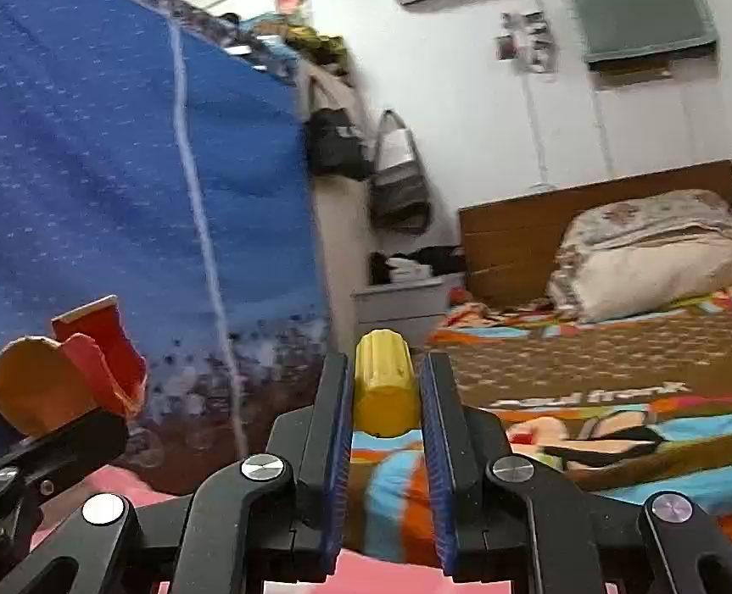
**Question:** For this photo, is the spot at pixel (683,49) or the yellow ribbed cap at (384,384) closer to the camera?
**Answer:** The yellow ribbed cap at (384,384)

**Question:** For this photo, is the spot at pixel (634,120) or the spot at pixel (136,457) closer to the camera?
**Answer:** The spot at pixel (136,457)

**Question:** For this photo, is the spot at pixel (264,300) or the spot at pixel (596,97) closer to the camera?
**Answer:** The spot at pixel (264,300)

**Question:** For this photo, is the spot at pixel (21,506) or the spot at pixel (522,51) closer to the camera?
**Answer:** The spot at pixel (21,506)

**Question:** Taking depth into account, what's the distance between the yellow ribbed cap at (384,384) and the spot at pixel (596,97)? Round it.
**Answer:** 266cm

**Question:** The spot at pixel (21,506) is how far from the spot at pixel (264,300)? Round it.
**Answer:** 149cm

